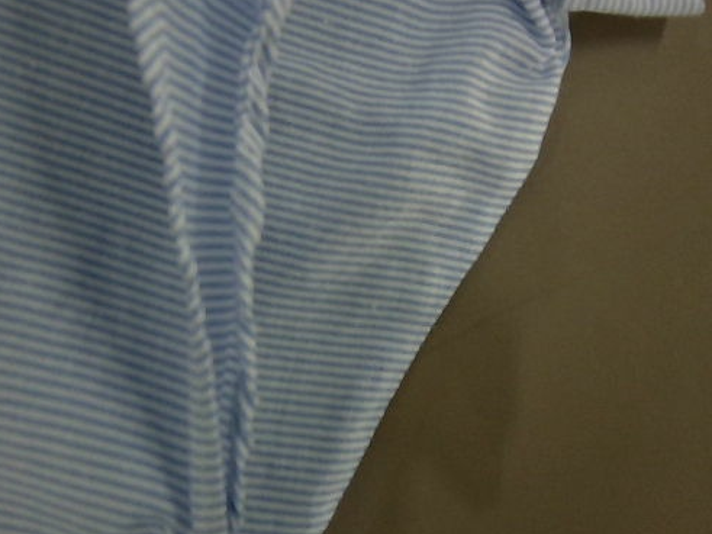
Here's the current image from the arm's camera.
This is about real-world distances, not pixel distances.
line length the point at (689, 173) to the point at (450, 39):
8.2 centimeters.
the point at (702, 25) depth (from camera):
19.3 centimeters.
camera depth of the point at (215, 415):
15.3 centimeters.
